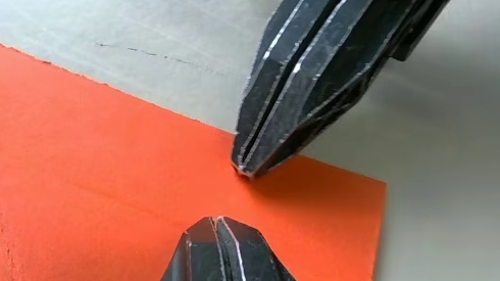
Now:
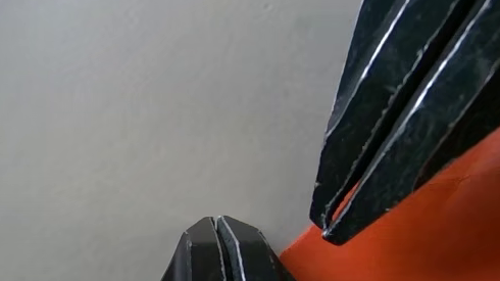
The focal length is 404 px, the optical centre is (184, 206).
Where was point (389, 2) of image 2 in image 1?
on the gripper
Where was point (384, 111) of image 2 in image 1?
on the gripper
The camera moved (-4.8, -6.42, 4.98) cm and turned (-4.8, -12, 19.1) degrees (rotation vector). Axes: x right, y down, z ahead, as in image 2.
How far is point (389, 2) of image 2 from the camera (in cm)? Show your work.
Match in image 1: it moves with the camera, so can't triangulate
Depth by eye ≈ 6.3 cm
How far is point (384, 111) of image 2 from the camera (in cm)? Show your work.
Match in image 1: it moves with the camera, so can't triangulate
Depth by eye ≈ 6.4 cm
